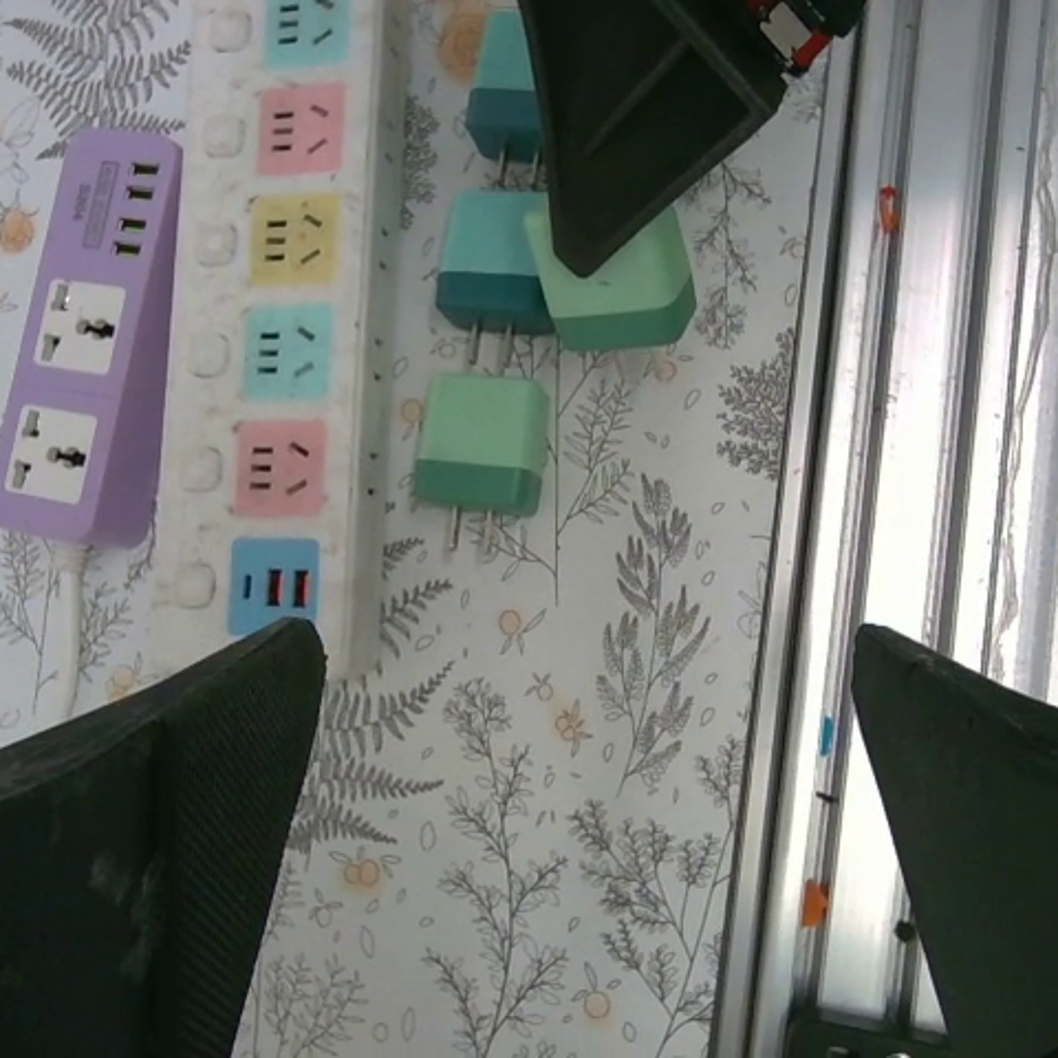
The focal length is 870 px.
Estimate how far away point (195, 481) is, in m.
0.309
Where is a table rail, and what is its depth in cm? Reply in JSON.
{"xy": [937, 552], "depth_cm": 29.2}
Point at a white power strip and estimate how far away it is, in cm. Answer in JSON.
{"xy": [289, 329], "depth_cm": 30.8}
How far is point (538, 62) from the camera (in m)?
0.204
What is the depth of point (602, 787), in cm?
30.5
